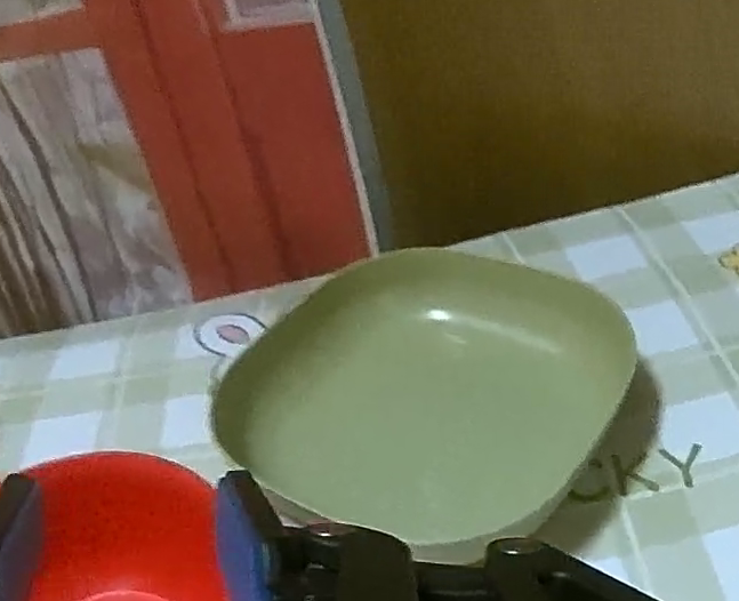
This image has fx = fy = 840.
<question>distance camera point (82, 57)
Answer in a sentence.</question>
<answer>It's roughly 390 mm from the lens.</answer>
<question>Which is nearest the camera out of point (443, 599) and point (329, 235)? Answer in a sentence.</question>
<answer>The nearer one is point (443, 599).</answer>
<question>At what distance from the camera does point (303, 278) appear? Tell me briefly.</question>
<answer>Depth: 477 mm.</answer>
